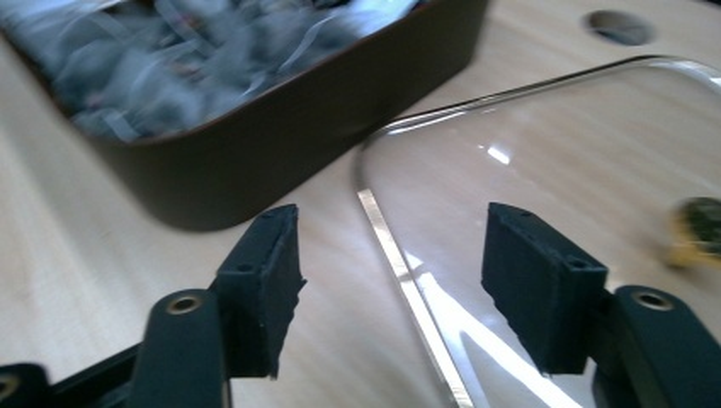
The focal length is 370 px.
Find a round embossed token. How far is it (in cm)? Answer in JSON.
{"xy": [698, 216], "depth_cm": 15.7}
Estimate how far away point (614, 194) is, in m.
0.192
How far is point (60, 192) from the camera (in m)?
0.189
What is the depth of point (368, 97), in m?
0.187
